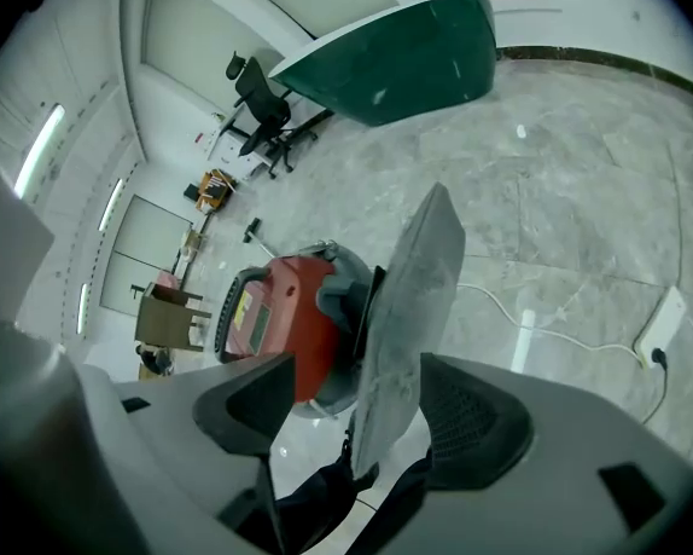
Which is more close to camera, the red vacuum cleaner @ (x=278, y=319) or pixel (x=498, y=169)? Reply in plain English. -> Out of the red vacuum cleaner @ (x=278, y=319) and pixel (x=498, y=169), closest to the camera is the red vacuum cleaner @ (x=278, y=319).
Quick one: pixel (x=242, y=311) nearer the lens than pixel (x=491, y=213)? -> Yes
how far away is pixel (x=514, y=270) from the camera in this shot
Reply in plain English. -> The estimated depth of pixel (x=514, y=270) from the camera is 38.5 cm.
the depth at pixel (x=234, y=331)? Reply in plain English. -> Pixel (x=234, y=331) sits 26.5 cm from the camera.
please estimate depth for pixel (x=373, y=136)
Reply in plain English. -> Looking through the camera, pixel (x=373, y=136) is about 92.3 cm away.
How far back from the lens is pixel (x=337, y=195)? Reply in plain English. -> The range from the camera to pixel (x=337, y=195) is 94.6 cm.
